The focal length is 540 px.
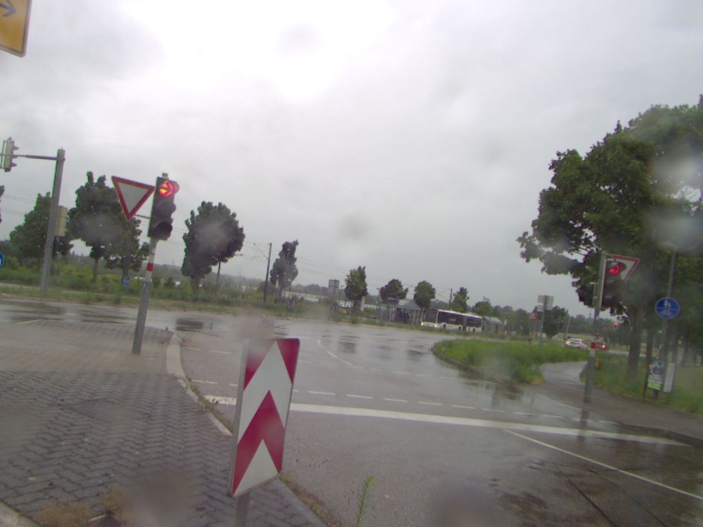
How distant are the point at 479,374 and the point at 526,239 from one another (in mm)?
6993

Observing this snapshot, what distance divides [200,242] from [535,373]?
3690 centimetres

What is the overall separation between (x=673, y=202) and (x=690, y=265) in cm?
262

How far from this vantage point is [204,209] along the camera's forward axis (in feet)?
162

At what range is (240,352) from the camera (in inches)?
519

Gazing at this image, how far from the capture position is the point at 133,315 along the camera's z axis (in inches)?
749

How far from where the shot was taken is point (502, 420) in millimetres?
9435

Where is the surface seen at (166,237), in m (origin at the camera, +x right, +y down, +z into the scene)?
(-3.54, -0.48, 9.97)

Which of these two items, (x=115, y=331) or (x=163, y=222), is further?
(x=115, y=331)

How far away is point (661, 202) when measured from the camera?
16.9 m

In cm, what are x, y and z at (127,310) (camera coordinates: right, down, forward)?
(-883, 177, 2035)

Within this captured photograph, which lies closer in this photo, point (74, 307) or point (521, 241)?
point (74, 307)

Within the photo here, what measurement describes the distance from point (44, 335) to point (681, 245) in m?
18.6

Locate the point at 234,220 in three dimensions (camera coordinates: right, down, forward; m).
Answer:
(-11.08, -3.81, 49.78)

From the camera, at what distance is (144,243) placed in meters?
61.1

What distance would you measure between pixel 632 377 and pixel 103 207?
122ft

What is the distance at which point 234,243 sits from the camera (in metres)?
50.1

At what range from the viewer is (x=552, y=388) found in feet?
52.2

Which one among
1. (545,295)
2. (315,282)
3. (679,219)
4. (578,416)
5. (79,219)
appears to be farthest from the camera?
(79,219)

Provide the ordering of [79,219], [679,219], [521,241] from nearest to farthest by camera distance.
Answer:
[679,219]
[521,241]
[79,219]

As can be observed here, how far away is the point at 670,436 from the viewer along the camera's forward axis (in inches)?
424

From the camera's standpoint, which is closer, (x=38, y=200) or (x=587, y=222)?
(x=587, y=222)

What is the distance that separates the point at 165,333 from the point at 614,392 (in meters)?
14.3
